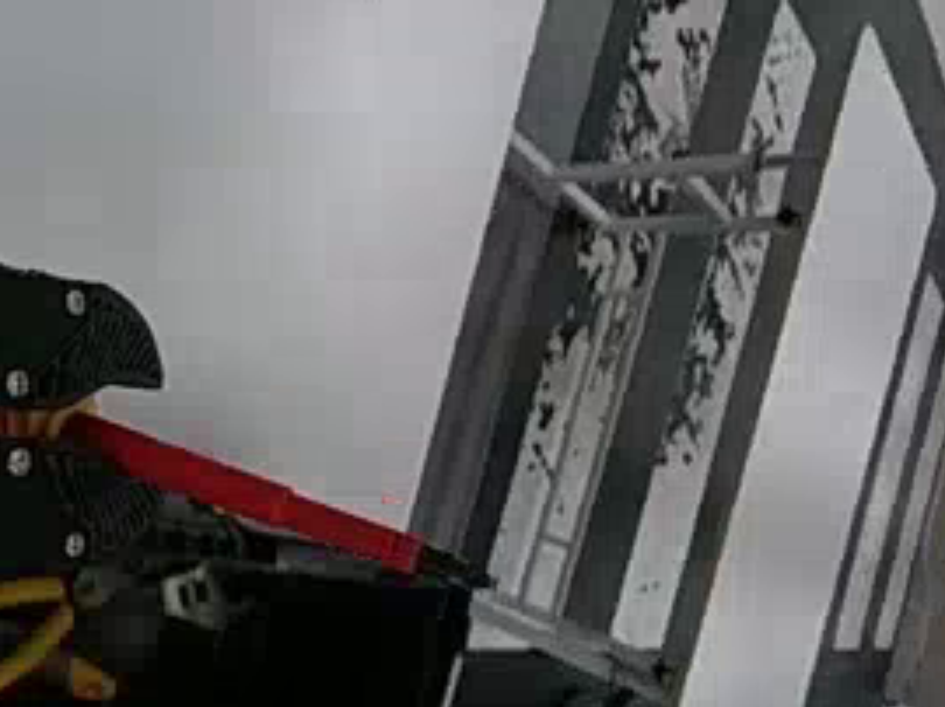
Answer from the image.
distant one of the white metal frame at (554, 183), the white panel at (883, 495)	The white panel
